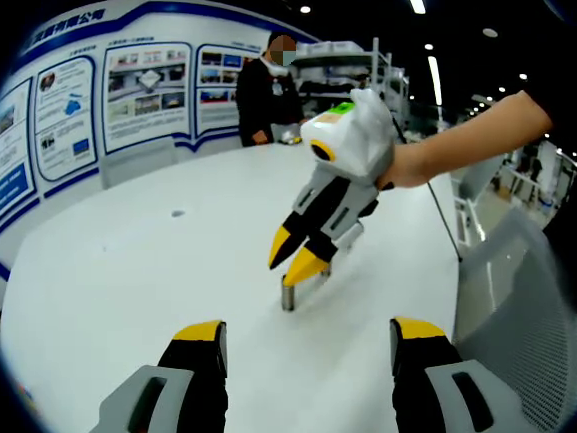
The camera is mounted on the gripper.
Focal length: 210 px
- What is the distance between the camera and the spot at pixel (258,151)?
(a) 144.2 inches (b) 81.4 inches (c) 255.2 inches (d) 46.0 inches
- (d)
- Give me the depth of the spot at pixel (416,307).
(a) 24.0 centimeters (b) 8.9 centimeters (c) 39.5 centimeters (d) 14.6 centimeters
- (a)
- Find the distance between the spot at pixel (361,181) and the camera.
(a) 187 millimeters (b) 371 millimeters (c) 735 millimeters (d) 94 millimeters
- (a)
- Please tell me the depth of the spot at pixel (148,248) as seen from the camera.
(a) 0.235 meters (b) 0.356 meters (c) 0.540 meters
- (b)
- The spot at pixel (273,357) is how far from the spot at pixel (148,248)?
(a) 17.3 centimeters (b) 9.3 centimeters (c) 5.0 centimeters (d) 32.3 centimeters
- (d)
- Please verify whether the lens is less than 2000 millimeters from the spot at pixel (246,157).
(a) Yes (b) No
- (a)
